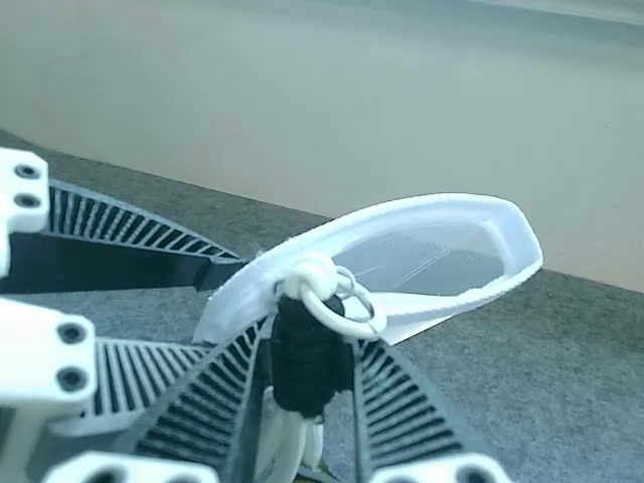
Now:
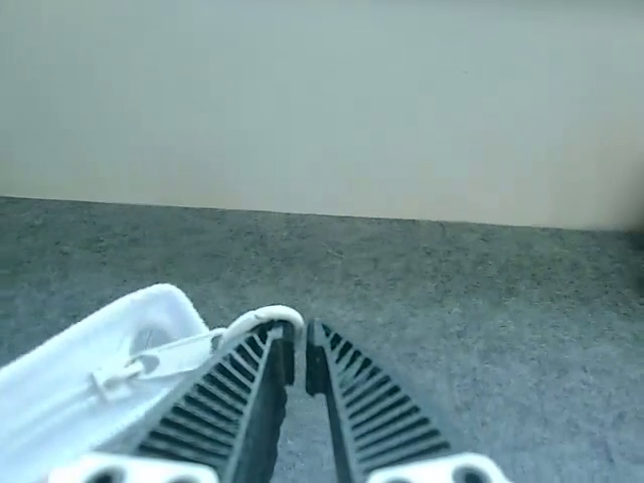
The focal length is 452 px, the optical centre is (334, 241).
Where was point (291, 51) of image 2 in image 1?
[475, 149]
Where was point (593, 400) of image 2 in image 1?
out of view
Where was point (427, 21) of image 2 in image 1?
[599, 144]
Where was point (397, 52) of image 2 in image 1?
[567, 164]
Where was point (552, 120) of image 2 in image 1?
out of view
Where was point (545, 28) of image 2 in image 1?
out of view
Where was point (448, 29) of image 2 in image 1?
[617, 153]
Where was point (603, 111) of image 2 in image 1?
out of view
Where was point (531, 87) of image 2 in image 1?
out of view
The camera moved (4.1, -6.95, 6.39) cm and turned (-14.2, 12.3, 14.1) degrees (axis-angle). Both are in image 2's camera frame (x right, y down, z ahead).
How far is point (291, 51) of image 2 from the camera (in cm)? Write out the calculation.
In image 1: (475, 149)
Lens distortion: small
Corrected for the turn = (475, 149) rotated by (14.2, -12.3, -14.1) degrees = (340, 8)
Parallax in x = 340 - 291 = 49 px
Pixels from centre = 340 - 334 = 6 px
Depth = (focal length * move right - pixels from centre * move ahead) / parallax = (452 * 4.1 - 6 * 6.39) / 49 = (1853.2 - 38.34) / 49 = 1814.86 / 49 = 37.0 cm
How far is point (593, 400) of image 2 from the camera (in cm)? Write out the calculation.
In image 1: out of view, so can't triangulate
Estimated depth: about 31.8 cm
